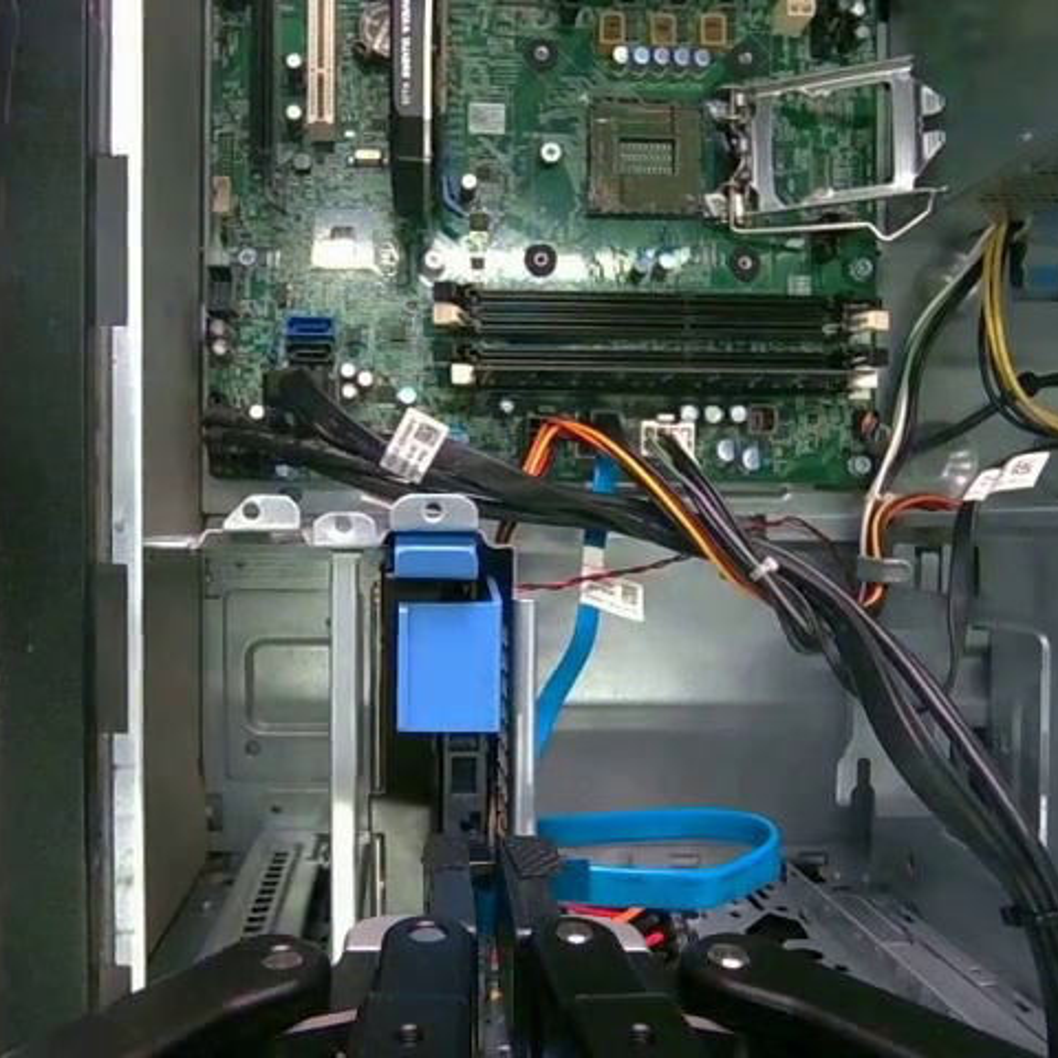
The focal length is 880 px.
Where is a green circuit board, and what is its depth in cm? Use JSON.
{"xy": [574, 155], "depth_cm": 31.8}
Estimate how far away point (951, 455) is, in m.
0.330
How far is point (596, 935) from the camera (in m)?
0.112
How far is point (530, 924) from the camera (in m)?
0.120
